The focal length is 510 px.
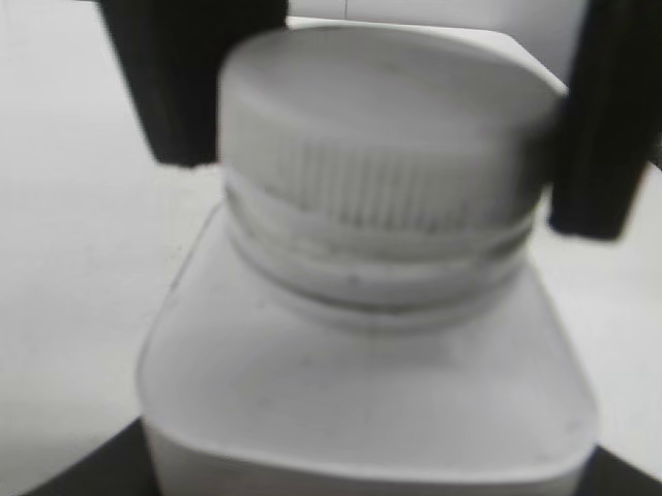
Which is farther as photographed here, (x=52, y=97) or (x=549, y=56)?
(x=549, y=56)

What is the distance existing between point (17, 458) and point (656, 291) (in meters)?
0.236

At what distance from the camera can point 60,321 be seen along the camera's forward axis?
17.8cm

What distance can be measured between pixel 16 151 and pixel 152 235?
0.109 meters

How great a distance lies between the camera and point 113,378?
16.2 cm

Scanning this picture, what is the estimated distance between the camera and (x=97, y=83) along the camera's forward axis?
357mm

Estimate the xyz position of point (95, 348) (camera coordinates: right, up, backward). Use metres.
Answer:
(-0.079, -0.039, -0.171)

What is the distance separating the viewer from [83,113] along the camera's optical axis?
31.8 cm

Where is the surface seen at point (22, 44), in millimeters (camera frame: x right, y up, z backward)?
(-243, 147, -404)

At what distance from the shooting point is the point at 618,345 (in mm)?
188

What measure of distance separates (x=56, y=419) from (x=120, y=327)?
0.125 ft

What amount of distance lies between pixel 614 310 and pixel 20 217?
0.253m

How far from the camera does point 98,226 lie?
22.5 centimetres

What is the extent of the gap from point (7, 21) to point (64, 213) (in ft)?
1.035

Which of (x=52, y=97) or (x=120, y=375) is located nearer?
(x=120, y=375)

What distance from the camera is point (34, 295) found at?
18.8cm

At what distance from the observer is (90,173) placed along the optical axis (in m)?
0.261

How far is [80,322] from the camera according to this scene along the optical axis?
0.588ft

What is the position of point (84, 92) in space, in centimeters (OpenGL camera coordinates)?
(-16.5, 9.3, -34.2)

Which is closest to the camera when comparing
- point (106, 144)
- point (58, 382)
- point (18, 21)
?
point (58, 382)

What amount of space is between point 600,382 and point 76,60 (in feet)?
1.303

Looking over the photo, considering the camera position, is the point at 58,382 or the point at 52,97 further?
the point at 52,97

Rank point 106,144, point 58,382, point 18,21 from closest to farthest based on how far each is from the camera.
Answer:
point 58,382 → point 106,144 → point 18,21
